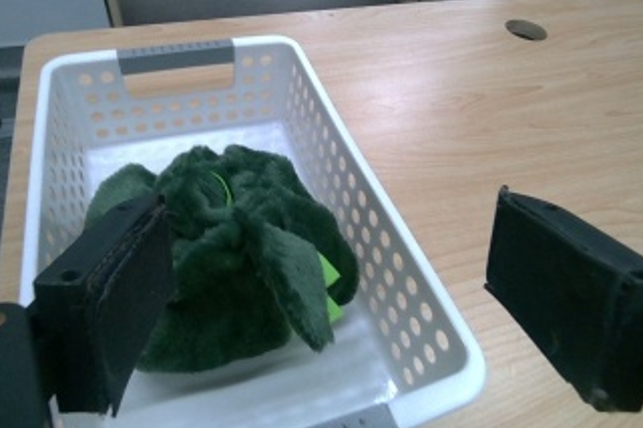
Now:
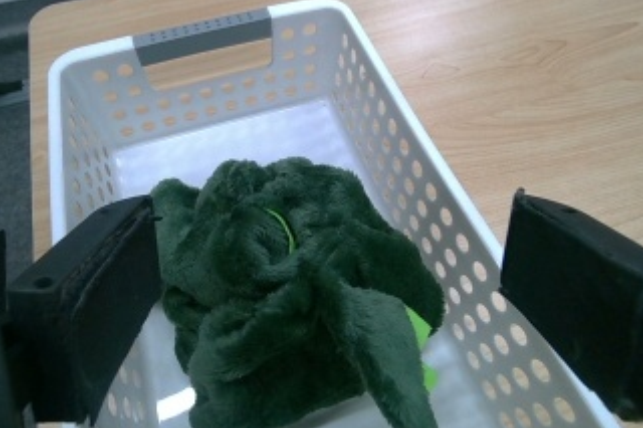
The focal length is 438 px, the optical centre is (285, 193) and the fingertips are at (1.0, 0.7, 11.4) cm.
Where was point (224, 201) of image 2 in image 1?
[178, 172]
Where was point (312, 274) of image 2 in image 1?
[242, 219]
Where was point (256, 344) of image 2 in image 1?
[190, 267]
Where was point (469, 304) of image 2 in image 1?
[379, 273]
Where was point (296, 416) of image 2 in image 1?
[223, 358]
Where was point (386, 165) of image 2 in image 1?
[321, 168]
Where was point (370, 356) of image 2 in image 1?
[282, 275]
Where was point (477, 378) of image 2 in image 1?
[386, 343]
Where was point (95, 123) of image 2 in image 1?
[75, 122]
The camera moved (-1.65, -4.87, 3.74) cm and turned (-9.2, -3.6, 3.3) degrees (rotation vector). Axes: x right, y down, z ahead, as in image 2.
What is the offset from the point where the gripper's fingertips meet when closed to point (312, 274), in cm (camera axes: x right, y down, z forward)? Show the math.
Same point in image 1: (242, 219)
Lens distortion: small
Without the rotation = (242, 219) rotated by (9.2, 3.6, -3.3) degrees = (269, 150)
Parallax in y = 150 - 274 = -124 px
Pixels from centre = 150 - 193 = -43 px
Depth = (focal length · move down - pixels from centre · move ahead) / parallax = (438 · (-4.87) - (-43) · 3.74) / (-124) = (-2133.06 - (-160.82)) / (-124) = -1972.24 / (-124) = 15.9 cm
Right of the camera = (x - centre x) · depth / focal length = (312 - 285) · 15.9 / 438 = 1.0 cm
Down from the camera = (y - centre y) · depth / focal length = (274 - 193) · 15.9 / 438 = 2.9 cm
From the fingertips = (right, down, depth) - fingertips = (1.0, 2.9, 15.9) - (1.0, 0.7, 11.4) = (0.0, 2.2, 4.5) cm
If I closed now, would that point be between the fingertips? no
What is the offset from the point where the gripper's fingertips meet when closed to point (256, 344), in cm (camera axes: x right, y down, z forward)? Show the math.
Same point in image 1: (190, 267)
Lens distortion: small
Without the rotation = (190, 267) rotated by (9.2, 3.6, -3.3) degrees = (222, 200)
Parallax in y = 200 - 344 = -144 px
Pixels from centre = 200 - 193 = 7 px
Depth = (focal length · move down - pixels from centre · move ahead) / parallax = (438 · (-4.87) - 7 · 3.74) / (-144) = (-2133.06 - 26.18) / (-144) = -2159.24 / (-144) = 15.0 cm
Right of the camera = (x - centre x) · depth / focal length = (256 - 285) · 15.0 / 438 = -1.0 cm
Down from the camera = (y - centre y) · depth / focal length = (344 - 193) · 15.0 / 438 = 5.2 cm
From the fingertips = (right, down, depth) - fingertips = (-1.0, 5.2, 15.0) - (1.0, 0.7, 11.4) = (-2.0, 4.5, 3.6) cm
If I closed now, would that point be between the fingertips? no
